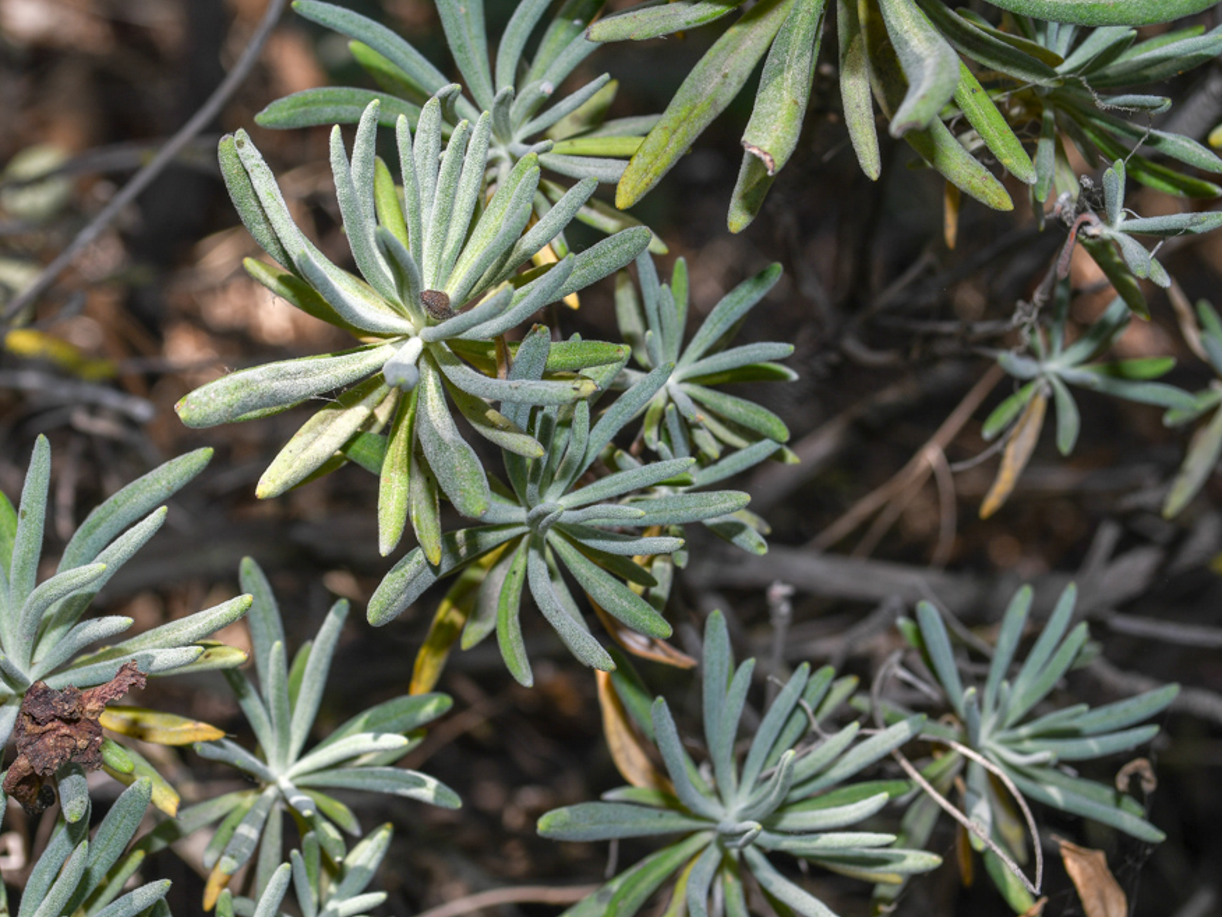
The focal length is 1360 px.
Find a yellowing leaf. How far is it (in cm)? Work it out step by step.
Location: (1016, 454)
Edges: (986, 515), (1044, 390)
Size in pixels = sqrt((1044 - 986)^2 + (515 - 390)^2) = 138 px
True size ≈ 3.1 cm
Distance = focal length * true size / size in pixels = 1360 * 3.1 / 138 = 30.6 cm
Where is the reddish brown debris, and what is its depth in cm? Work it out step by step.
Location: (62, 733)
Edges: (10, 793), (129, 662)
Size in pixels = sqrt((129 - 10)^2 + (793 - 662)^2) = 177 px
True size ≈ 2.9 cm
Distance = focal length * true size / size in pixels = 1360 * 2.9 / 177 = 22.3 cm
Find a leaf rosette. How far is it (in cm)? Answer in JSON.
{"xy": [18, 631], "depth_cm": 22.8}
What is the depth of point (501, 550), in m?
0.246
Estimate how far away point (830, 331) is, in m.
0.341
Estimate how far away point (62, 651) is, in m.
0.229
